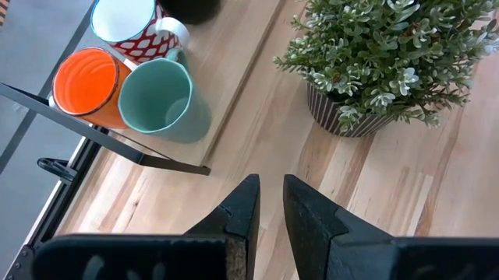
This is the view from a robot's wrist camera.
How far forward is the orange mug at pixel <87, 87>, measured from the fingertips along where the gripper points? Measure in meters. About 0.216m
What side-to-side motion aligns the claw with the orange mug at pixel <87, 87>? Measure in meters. Left: 0.213m
